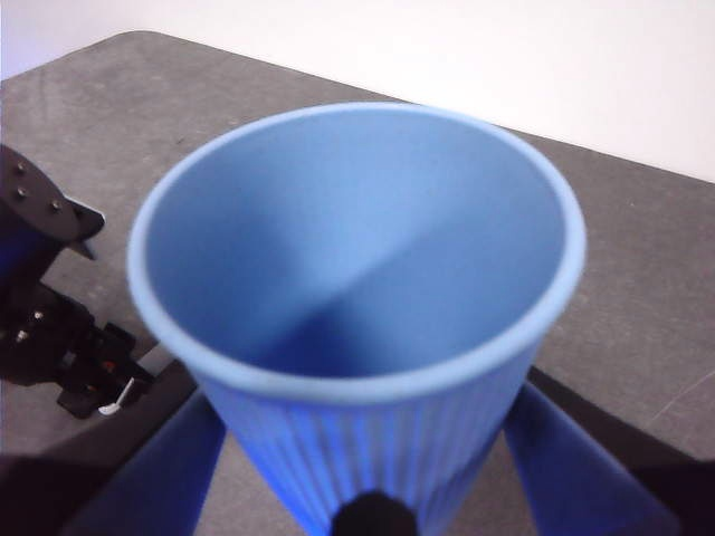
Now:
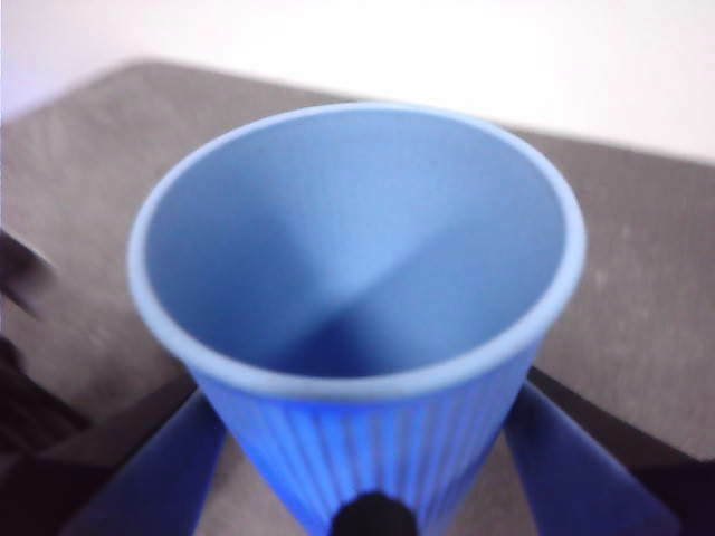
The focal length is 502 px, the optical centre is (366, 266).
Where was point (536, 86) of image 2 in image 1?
[511, 88]
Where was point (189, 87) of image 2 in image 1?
[182, 62]
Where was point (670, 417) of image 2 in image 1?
[598, 386]
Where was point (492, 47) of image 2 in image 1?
[473, 48]
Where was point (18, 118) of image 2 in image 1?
[14, 82]
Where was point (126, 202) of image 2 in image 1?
[122, 170]
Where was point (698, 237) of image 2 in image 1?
[642, 235]
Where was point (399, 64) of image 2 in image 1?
[386, 56]
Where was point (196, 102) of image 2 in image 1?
[189, 77]
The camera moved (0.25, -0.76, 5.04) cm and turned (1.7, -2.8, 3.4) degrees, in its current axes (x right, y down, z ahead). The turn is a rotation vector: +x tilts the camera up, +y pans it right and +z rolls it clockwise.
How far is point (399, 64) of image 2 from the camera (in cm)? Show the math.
Same point in image 1: (386, 56)
Lens distortion: small
With the camera's turn undone = (386, 56) rotated by (-1.7, 2.8, -3.4) degrees = (398, 71)
Disparity in y = 71 - 64 = 7 px, too small to triangulate
Depth by eye ≈ 71.8 cm
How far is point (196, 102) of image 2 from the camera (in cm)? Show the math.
Same point in image 1: (189, 77)
Lens distortion: small
With the camera's turn undone = (189, 77) rotated by (-1.7, 2.8, -3.4) degrees = (208, 106)
Disparity in x = 208 - 196 = 12 px
Pixels from centre = 208 - 366 = -158 px
Depth = (focal length × move right - pixels from centre × move ahead) / disparity = (502 × 0.25 - (-158) × 5.04) / 12 = (125.5 - (-796.32)) / 12 = 921.82 / 12 = 76.8 cm
